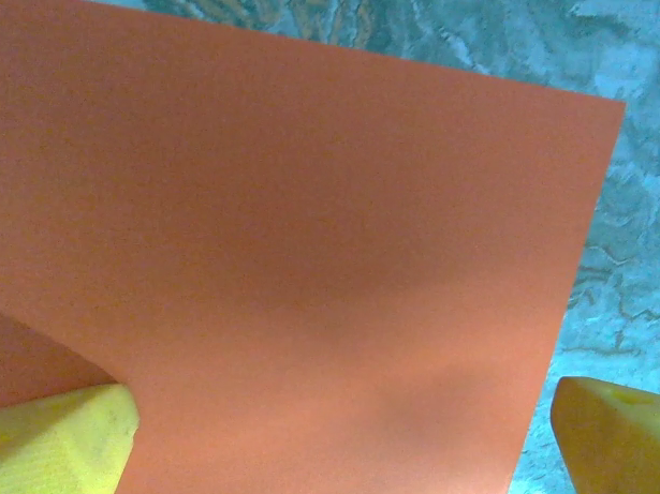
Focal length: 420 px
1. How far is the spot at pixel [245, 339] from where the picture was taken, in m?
approx. 0.098 metres
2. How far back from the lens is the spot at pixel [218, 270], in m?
approx. 0.090 metres
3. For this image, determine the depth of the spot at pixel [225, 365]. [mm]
approx. 99 millimetres
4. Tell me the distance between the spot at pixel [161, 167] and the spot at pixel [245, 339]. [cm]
approx. 4.3 centimetres
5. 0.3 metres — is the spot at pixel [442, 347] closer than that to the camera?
yes
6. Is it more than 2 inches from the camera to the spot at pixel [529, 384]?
yes
